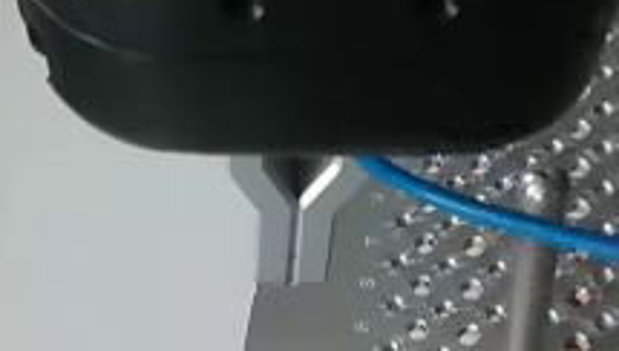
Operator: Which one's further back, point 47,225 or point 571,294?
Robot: point 47,225
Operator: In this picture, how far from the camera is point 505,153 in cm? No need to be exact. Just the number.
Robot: 40
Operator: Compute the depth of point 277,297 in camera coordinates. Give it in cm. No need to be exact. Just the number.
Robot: 38
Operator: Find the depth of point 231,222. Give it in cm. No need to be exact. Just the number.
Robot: 41
